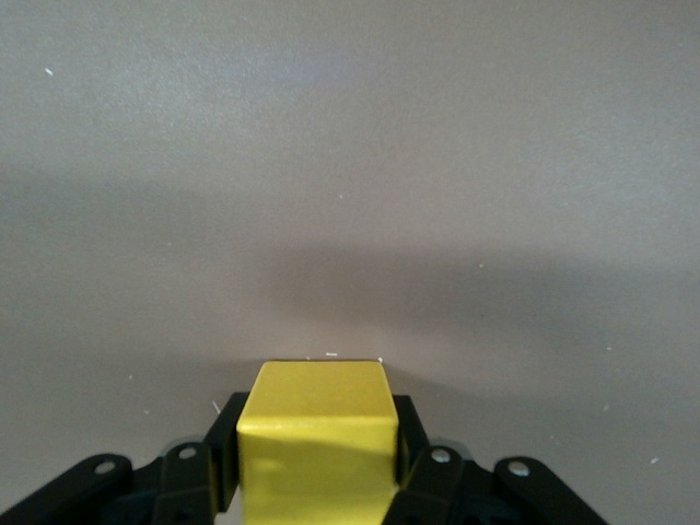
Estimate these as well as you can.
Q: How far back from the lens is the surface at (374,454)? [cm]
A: Around 12.7 cm.
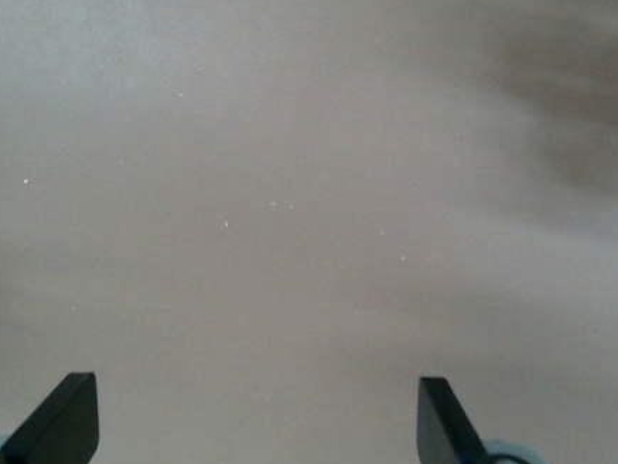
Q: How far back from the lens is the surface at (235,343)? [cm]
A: Around 60.6 cm.
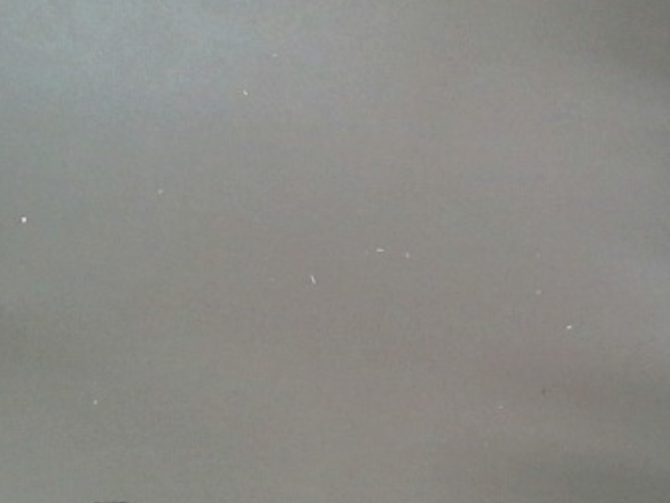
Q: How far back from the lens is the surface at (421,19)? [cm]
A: Around 54.4 cm.
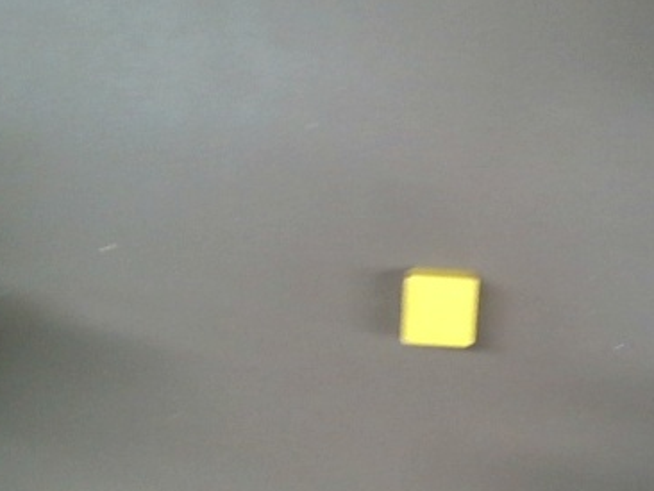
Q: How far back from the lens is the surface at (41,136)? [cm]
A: Around 57.2 cm.
